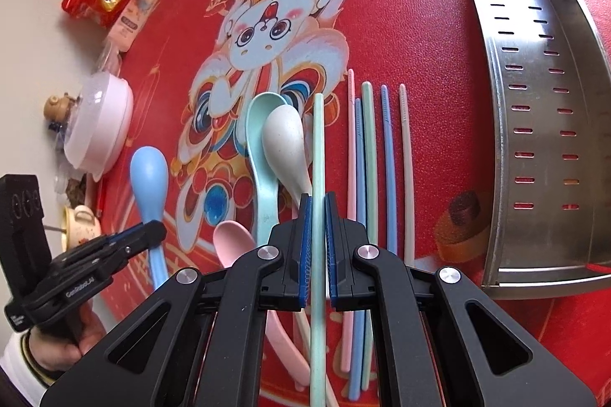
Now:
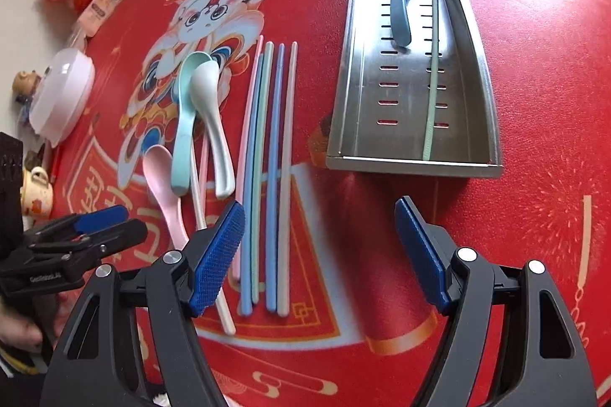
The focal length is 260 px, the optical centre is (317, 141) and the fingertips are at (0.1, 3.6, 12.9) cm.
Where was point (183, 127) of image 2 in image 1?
[266, 205]
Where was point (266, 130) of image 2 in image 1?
[381, 214]
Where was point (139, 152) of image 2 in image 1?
[202, 213]
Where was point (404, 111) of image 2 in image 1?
[541, 190]
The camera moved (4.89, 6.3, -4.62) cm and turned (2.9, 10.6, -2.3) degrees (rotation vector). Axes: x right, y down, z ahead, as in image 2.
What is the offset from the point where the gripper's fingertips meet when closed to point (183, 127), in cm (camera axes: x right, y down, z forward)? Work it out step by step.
In image 1: (266, 205)
Lens distortion: large, but it mostly cancels out here
Corrected for the turn = (266, 205) rotated by (-2.9, -10.6, 2.3) degrees = (209, 220)
Parallax in y = 220 − 127 = 93 px
Pixels from centre = 220 − 141 = 79 px
Depth = (focal length × move down − pixels from centre × move ahead) / parallax = (260 × 6.3 − 79 × (-4.62)) / 93 = (1638 − (-364.98)) / 93 = 2002.98 / 93 = 21.5 cm
Right of the camera ≈ -12.2 cm
Down from the camera ≈ -1.2 cm
Offset = (right, down, depth) − fingertips = (-12.2, -1.2, 21.5) − (0.1, 3.6, 12.9) = (-12.3, -4.8, 8.6) cm
Is that point where the fingertips would close? no
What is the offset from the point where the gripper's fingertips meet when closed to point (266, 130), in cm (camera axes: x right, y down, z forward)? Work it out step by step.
In image 1: (381, 214)
Lens distortion: small
Corrected for the turn = (381, 214) rotated by (-2.9, -10.6, 2.3) degrees = (329, 228)
Parallax in y = 228 − 130 = 98 px
Pixels from centre = 228 − 141 = 87 px
Depth = (focal length × move down − pixels from centre × move ahead) / parallax = (260 × 6.3 − 87 × (-4.62)) / 98 = (1638 − (-401.94)) / 98 = 2039.94 / 98 = 20.8 cm
Right of the camera = (x − centre x) × depth / focal length = (266 − 317) × 20.8 / 260 = -4.1 cm
Down from the camera = (y − centre y) × depth / focal length = (130 − 141) × 20.8 / 260 = -0.9 cm
Offset = (right, down, depth) − fingertips = (-4.1, -0.9, 20.8) − (0.1, 3.6, 12.9) = (-4.2, -4.5, 7.9) cm
Is that point where the fingertips would close? no
